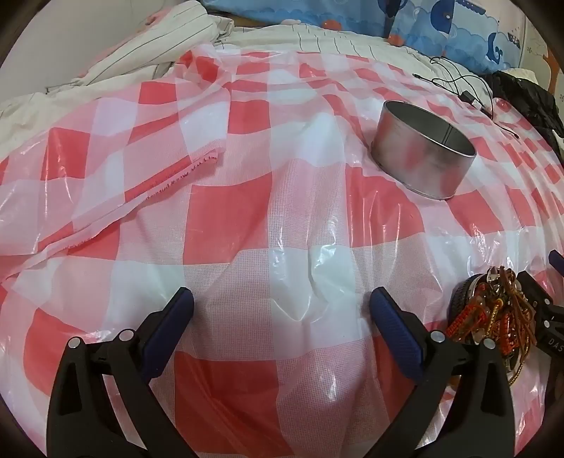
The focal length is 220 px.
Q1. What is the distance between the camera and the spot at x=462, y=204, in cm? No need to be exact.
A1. 15 centimeters

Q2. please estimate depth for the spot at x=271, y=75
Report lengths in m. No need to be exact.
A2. 0.28 meters

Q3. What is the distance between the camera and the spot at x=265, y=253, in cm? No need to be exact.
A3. 11 centimeters

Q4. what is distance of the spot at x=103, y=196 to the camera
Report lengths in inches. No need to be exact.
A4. 5 inches

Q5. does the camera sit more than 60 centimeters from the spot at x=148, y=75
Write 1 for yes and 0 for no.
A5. 0

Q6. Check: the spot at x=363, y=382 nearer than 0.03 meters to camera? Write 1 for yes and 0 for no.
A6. 0

